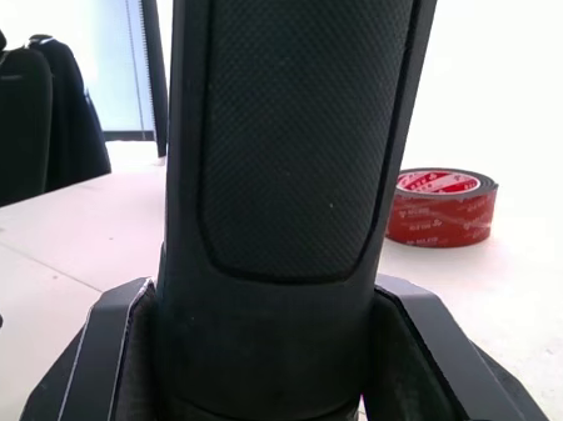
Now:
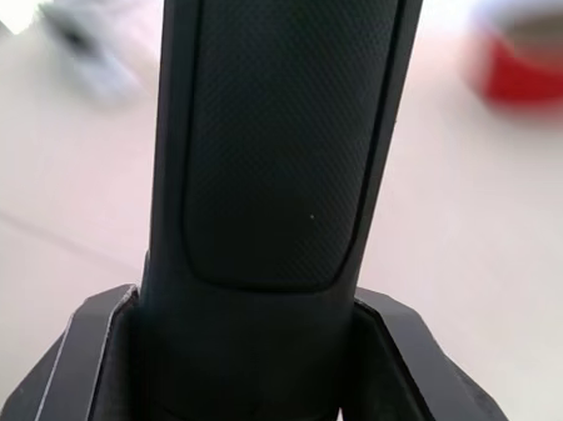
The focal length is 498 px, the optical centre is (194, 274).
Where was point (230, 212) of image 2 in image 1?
moved
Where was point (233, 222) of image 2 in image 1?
moved
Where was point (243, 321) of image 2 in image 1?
moved
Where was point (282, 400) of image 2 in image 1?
on the gripper
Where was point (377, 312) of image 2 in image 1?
on the gripper
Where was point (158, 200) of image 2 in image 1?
on the gripper
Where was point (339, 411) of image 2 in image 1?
on the gripper
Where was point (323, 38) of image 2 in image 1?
on the gripper
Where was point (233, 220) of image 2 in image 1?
moved
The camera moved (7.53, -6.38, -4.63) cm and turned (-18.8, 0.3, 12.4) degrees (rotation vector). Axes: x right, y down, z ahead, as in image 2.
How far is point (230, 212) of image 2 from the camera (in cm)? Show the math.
Match in image 1: it moved, so can't triangulate
Estimated depth ≈ 6.7 cm
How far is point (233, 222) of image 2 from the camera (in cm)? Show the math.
Match in image 1: it moved, so can't triangulate
Estimated depth ≈ 6.7 cm
